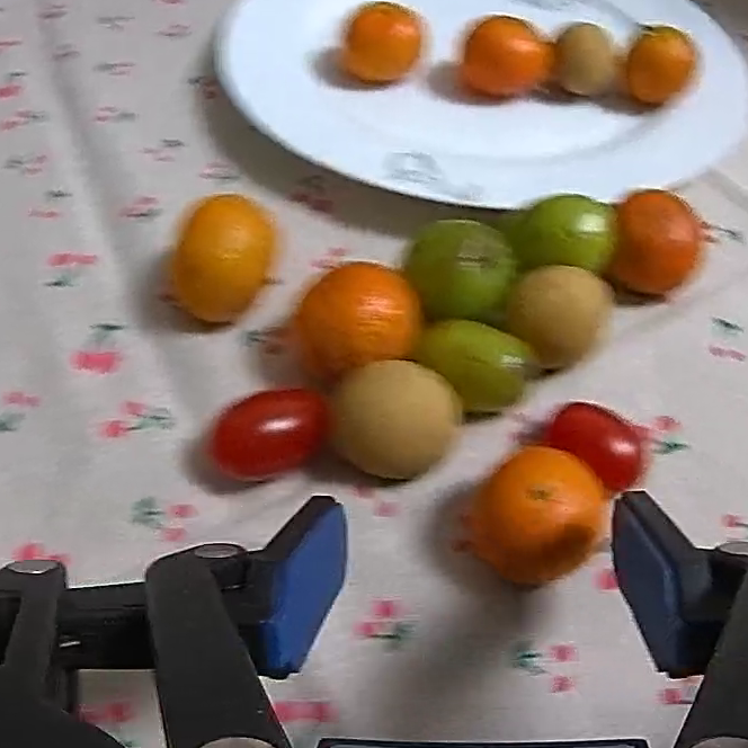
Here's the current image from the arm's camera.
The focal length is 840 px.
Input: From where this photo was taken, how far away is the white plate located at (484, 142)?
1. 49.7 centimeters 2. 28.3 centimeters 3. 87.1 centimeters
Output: 2
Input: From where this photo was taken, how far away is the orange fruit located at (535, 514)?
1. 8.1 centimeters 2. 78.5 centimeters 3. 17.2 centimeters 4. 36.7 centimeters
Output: 3
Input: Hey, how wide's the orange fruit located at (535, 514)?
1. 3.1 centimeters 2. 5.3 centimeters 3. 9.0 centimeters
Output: 1
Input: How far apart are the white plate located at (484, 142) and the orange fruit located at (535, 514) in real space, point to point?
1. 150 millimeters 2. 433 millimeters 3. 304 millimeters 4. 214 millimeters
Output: 1
